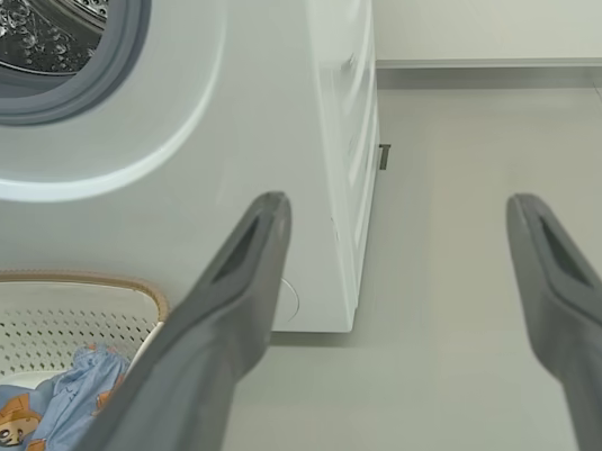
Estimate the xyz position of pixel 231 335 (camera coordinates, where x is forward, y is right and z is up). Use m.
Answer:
(0.085, -0.010, -0.016)

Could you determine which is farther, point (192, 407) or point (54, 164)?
point (54, 164)

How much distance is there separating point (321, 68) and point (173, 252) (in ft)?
0.812

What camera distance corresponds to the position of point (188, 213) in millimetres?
538

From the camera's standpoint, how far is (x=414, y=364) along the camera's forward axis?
1.976 feet

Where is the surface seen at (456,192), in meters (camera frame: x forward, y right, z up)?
(0.829, 0.237, 0.052)

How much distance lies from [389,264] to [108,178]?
1.187 feet

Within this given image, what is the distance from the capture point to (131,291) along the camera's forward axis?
571 millimetres

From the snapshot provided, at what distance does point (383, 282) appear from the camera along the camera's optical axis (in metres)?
0.706

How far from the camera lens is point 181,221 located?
544mm

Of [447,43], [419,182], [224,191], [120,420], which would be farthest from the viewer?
[447,43]

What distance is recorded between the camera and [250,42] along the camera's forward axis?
0.424 m

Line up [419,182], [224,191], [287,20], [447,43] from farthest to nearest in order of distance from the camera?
[447,43] → [419,182] → [224,191] → [287,20]

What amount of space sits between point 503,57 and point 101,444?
1099 mm

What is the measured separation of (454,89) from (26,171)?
822mm

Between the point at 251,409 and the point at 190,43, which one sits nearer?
the point at 190,43

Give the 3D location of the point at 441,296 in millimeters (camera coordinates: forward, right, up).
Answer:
(673, 173, -87)

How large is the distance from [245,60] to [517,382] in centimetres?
41.9

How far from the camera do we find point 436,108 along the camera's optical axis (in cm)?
104.9

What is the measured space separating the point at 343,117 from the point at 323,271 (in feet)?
0.513

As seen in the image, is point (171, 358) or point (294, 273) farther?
point (294, 273)

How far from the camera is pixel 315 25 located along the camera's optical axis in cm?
41.4

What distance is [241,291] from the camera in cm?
8.7
